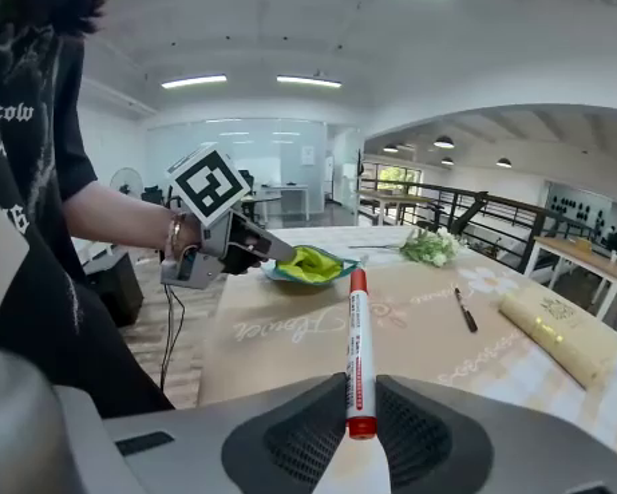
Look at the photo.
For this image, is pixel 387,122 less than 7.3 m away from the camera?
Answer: Yes
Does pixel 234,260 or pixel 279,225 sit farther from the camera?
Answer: Pixel 279,225 sits farther back.
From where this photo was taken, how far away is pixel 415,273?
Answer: The depth is 0.44 m.
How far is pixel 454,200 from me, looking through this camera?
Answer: It's roughly 2.51 m from the lens.
